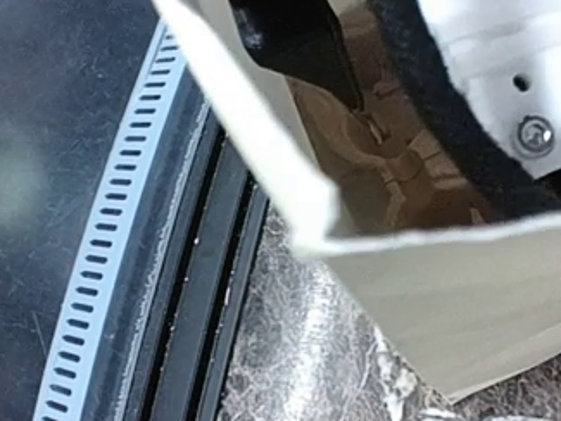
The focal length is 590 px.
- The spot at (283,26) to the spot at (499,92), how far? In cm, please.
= 6.5
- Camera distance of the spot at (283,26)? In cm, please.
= 13.7
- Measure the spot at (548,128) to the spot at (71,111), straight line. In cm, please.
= 40.7
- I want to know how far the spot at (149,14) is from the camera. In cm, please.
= 44.6
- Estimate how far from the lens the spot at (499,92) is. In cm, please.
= 8.7
